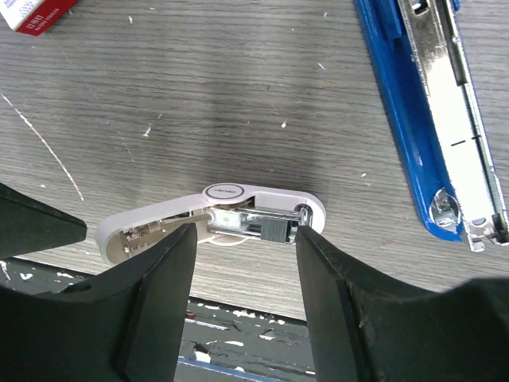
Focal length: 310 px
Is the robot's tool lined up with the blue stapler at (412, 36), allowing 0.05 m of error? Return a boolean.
false

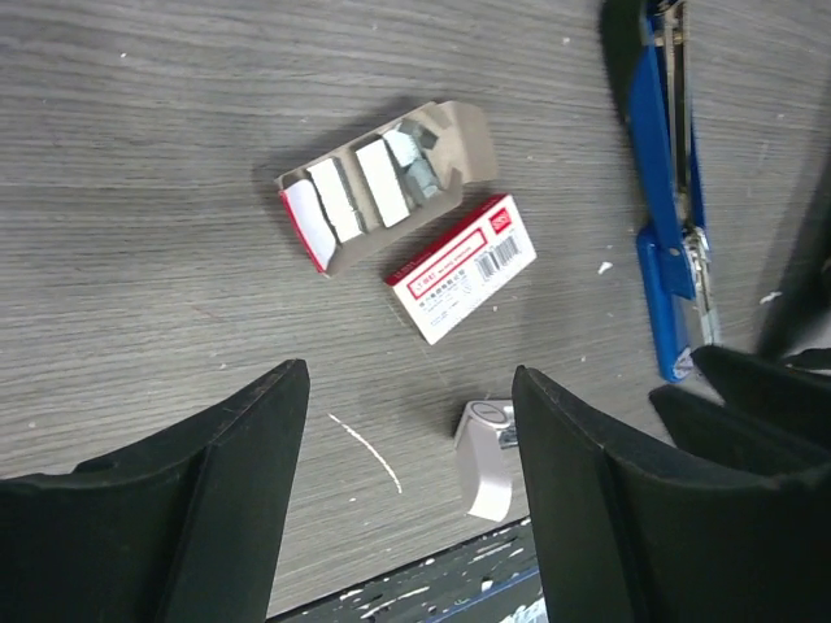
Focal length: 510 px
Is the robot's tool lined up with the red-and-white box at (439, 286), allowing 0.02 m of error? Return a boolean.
false

